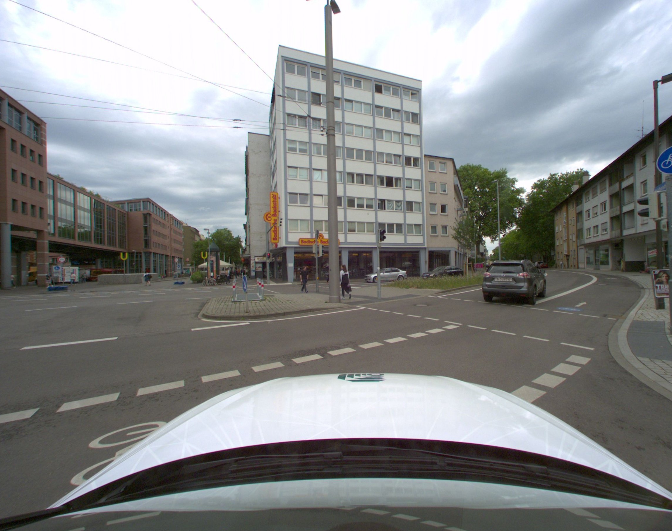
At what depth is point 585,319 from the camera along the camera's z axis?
7561mm

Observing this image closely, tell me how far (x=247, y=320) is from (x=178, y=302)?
29.2ft

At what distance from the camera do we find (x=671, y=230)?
22.4 meters

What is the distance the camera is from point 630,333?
5849mm

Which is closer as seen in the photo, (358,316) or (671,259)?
(358,316)

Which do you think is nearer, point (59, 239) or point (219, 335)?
point (219, 335)

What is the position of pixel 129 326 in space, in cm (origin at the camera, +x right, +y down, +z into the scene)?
(-584, 172, 855)

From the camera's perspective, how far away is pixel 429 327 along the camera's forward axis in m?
7.02

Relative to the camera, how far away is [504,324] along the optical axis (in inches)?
281

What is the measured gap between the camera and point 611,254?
33.7 m

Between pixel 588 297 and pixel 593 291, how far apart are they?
3.10 m

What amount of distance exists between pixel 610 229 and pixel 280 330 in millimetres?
45651

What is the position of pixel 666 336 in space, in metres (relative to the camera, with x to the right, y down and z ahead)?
(6.80, 1.44, 5.33)

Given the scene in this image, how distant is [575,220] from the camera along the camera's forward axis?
47.2m

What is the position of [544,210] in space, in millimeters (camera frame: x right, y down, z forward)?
(49158, -12771, 63051)

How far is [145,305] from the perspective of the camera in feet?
47.7

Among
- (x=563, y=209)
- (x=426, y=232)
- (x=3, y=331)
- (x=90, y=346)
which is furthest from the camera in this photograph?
(x=563, y=209)

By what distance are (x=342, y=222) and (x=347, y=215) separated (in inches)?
37.7

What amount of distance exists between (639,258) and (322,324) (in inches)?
1614

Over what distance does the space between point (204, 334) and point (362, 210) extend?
2761 cm

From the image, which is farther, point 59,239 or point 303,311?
point 59,239

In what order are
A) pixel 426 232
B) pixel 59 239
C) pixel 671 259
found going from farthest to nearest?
pixel 59 239 → pixel 426 232 → pixel 671 259

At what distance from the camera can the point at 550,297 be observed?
12.0 meters
